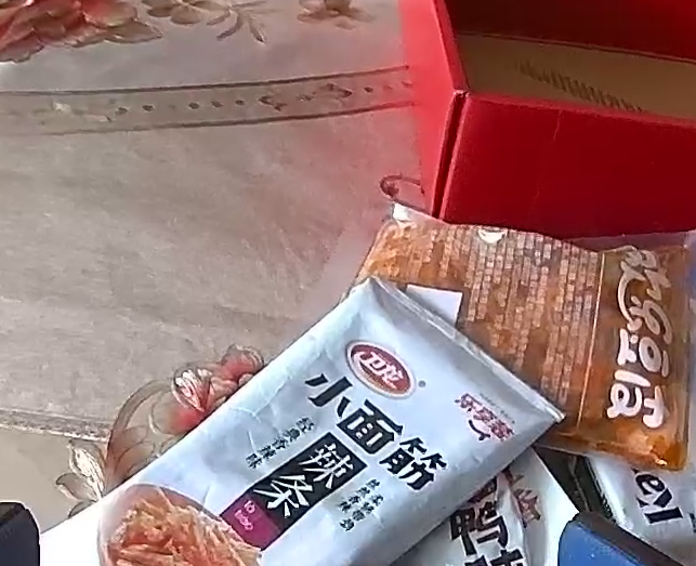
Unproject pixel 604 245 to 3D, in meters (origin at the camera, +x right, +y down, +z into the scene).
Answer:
(0.097, -0.015, 0.297)

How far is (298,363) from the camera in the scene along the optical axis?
229 millimetres

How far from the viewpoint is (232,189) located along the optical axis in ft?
1.03

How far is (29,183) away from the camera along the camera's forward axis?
30.7 centimetres

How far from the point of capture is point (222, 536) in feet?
0.63

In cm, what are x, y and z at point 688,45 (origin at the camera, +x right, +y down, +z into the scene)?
(19.7, -13.8, 42.6)

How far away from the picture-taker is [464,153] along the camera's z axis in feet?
0.90

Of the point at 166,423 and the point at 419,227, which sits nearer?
the point at 166,423

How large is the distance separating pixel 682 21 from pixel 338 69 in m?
0.20

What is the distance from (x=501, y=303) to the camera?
0.25 metres

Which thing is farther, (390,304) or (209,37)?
(209,37)

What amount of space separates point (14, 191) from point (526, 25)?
0.28 m

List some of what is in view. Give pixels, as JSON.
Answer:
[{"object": "orange-brown clear-windowed snack bag", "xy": [567, 329]}]

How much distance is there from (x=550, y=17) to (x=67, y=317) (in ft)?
0.99

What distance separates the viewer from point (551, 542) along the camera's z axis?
0.684 ft

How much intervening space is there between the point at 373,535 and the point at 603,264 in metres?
0.11

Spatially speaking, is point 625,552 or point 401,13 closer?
point 625,552

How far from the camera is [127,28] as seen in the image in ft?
1.31
